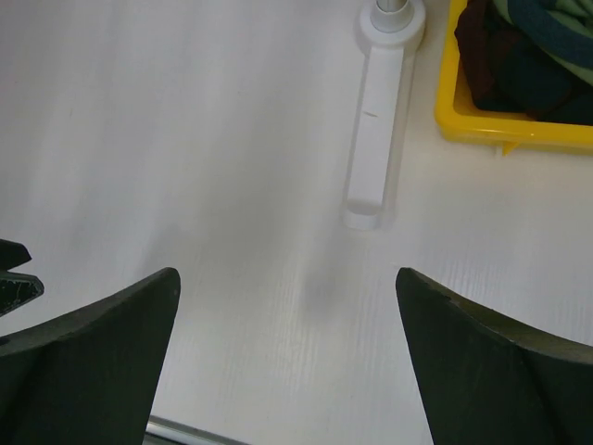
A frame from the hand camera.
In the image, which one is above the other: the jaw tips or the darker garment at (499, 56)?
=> The darker garment at (499, 56).
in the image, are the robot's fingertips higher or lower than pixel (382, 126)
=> Lower.
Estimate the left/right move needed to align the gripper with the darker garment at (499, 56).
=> 149 mm right.
